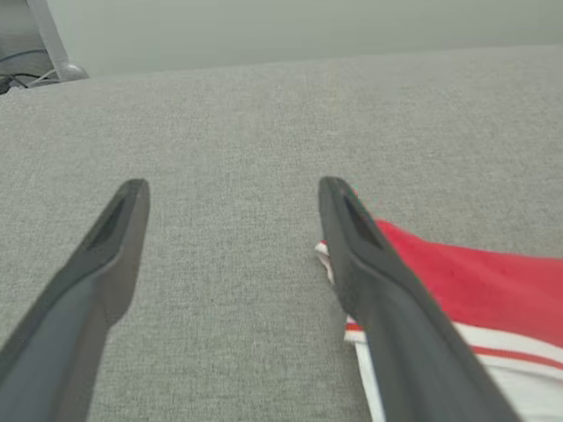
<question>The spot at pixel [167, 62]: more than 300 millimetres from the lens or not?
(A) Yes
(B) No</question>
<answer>A</answer>
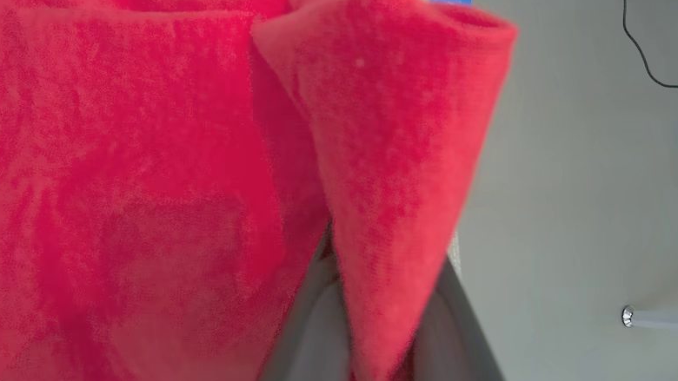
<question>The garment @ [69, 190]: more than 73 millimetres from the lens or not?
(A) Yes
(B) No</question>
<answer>A</answer>
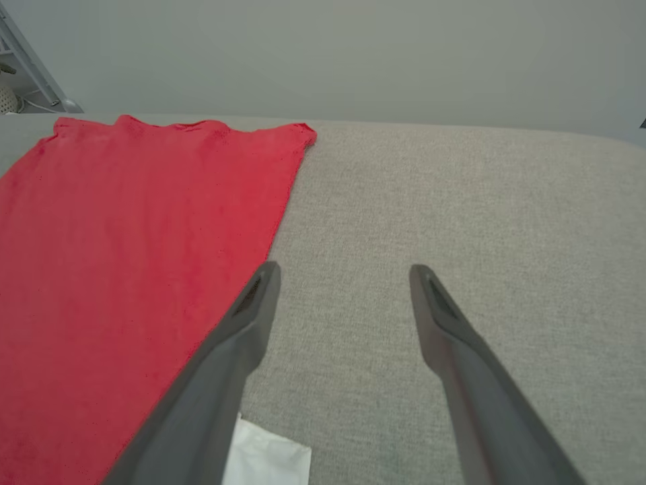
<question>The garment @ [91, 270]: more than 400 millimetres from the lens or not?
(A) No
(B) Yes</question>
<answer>A</answer>
